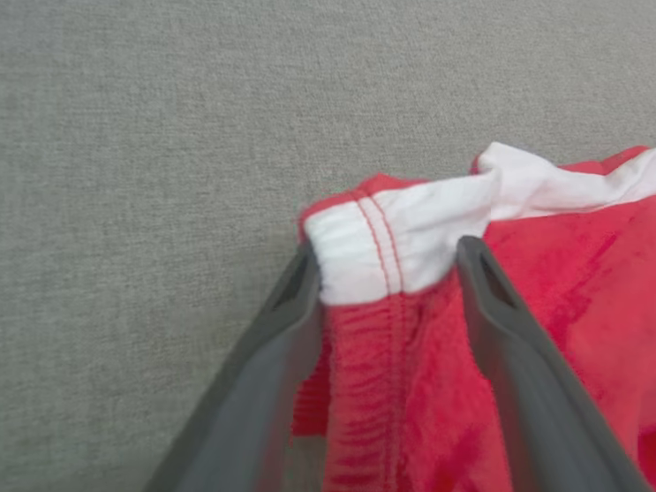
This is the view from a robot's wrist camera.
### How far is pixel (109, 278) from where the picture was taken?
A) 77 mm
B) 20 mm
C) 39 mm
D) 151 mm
D)

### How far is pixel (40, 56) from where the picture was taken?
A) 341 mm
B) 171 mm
B)

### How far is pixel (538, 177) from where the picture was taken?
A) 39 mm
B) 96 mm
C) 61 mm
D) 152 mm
D)

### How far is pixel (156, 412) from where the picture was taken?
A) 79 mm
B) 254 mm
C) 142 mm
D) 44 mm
C)

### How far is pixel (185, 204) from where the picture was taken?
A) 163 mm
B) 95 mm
A)

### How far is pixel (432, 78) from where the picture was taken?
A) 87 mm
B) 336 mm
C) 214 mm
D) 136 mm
C)

